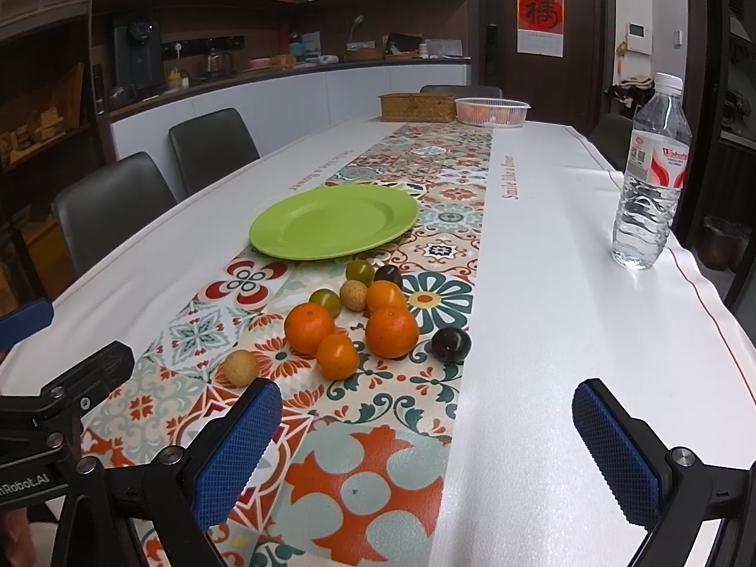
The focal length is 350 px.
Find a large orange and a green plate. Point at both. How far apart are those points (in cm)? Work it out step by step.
Large orange: at (392, 331), depth: about 24.2 cm
Green plate: at (337, 220), depth: about 45.2 cm
Gap across the image: about 14.5 cm
Depth gap = 45.2 - 24.2 = 21.0 cm
Straight-line distance = sqrt(gap across the image^2 + depth gap^2) = sqrt(14.5^2 + 21.0^2) = 25.5 cm
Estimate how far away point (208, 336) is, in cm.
27.2
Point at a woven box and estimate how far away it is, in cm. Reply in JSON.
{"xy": [401, 105], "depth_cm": 112.0}
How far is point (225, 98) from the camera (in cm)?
114.8
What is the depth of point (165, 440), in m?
0.179
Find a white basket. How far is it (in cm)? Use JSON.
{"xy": [475, 111], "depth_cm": 106.8}
